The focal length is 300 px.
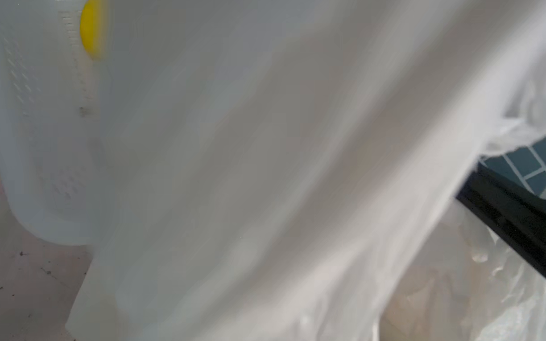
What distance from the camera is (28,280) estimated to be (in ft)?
0.877

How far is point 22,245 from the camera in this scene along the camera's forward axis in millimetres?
279

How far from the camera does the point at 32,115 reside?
24.5 centimetres

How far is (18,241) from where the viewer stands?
11.01 inches

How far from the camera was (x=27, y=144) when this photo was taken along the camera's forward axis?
21.7 cm

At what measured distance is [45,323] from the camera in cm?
25.5

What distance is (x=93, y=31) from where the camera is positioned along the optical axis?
35.4 cm

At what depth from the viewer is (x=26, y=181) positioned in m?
0.202

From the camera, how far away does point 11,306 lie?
257mm
